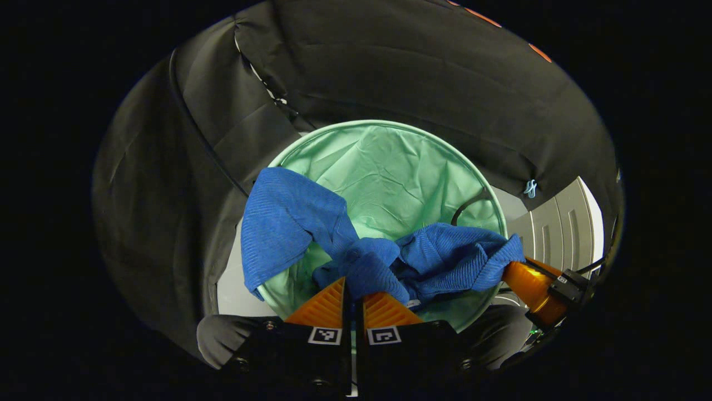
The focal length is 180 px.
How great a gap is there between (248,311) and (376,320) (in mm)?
712

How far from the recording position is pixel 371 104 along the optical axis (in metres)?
0.68

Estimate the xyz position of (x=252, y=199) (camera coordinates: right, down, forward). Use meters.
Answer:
(-0.106, -0.004, 0.160)

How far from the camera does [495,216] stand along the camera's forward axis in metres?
0.23

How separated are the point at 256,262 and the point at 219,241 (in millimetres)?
692

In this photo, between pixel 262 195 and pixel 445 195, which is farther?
pixel 445 195

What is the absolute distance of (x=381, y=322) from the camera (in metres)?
0.08

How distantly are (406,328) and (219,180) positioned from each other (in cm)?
80.4

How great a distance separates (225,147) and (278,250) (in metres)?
0.70

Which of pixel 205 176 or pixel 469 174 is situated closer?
pixel 469 174

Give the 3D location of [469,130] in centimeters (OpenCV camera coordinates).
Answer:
(50.3, -36.6, 61.0)

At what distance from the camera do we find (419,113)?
645mm

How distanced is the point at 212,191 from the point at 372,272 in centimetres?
74.9

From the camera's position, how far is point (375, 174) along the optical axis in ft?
1.19

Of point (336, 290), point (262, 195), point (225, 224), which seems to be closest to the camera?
point (336, 290)

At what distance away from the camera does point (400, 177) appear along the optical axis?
36.2 centimetres

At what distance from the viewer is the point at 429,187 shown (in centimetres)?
34.4

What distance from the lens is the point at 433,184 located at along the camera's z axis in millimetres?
335

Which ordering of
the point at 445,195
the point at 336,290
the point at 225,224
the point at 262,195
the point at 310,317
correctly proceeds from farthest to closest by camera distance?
the point at 225,224 → the point at 445,195 → the point at 262,195 → the point at 336,290 → the point at 310,317

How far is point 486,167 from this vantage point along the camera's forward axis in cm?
76.0

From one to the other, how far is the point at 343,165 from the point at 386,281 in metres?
0.25

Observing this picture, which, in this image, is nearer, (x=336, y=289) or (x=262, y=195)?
(x=336, y=289)

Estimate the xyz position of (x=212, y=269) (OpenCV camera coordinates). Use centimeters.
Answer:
(-61.9, 32.5, 52.4)
